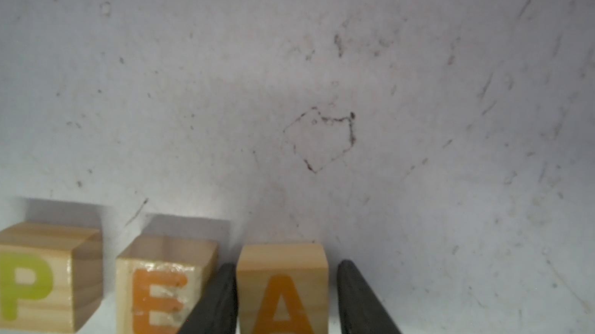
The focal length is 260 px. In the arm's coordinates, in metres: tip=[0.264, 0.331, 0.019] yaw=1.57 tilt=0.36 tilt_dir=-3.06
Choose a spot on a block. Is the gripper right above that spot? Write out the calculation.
Block: pixel (283, 299)
Where the gripper would land: (287, 276)
Gap right in the picture ≈ -0.001 m
Gap up in the picture ≈ 0.000 m
Picture right, in the arm's axes = (cos(yaw), sin(yaw)) = (cos(1.57), sin(1.57)) = (0.001, 1.000)
Picture up, in the arm's axes = (-sin(yaw), cos(yaw)) = (-1.000, 0.001)
Move = gap right * picture right + gap up * picture up = -0.001 * (0.001, 1.000) + 0.000 * (-1.000, 0.001) = (0.000, -0.001) m
Target = tip + move = (0.264, 0.331) + (0.000, -0.001) = (0.264, 0.330) m
Distance to move = sqrt(0.000^2 + (-0.001)^2) = 0.001 m
Lined up (within 0.02 m)? 0.001 < 0.02, so yes
